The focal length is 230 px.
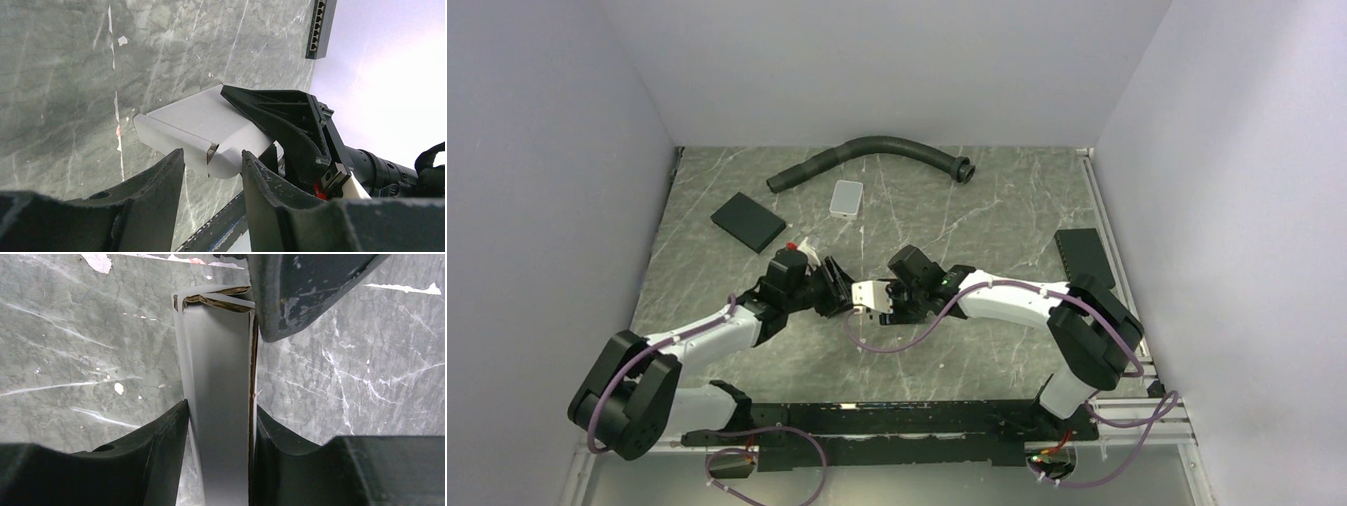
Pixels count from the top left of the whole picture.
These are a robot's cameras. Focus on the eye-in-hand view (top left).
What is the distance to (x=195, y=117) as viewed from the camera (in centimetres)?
19.7

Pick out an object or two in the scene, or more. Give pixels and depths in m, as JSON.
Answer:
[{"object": "black strip", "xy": [320, 26], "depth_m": 0.505}]

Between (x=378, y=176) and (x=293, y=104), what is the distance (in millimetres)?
85

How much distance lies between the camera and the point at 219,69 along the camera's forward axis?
10.75 inches

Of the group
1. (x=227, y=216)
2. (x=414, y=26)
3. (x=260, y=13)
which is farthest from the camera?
(x=414, y=26)

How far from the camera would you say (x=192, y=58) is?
23.0 cm

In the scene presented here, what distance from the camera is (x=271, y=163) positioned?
0.220m

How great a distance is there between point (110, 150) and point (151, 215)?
4.66 inches

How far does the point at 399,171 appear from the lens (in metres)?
0.179

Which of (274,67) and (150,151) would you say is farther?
(274,67)

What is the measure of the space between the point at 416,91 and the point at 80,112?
2.368 feet

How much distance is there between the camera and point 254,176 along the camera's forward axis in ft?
0.322

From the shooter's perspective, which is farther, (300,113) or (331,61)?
(331,61)

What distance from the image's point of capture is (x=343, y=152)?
161mm

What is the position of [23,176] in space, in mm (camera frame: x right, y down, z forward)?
(-122, 30, 137)

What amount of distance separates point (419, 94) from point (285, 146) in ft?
1.983

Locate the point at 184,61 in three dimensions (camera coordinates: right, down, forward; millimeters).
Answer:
(-37, -65, 222)

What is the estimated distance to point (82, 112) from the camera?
156mm
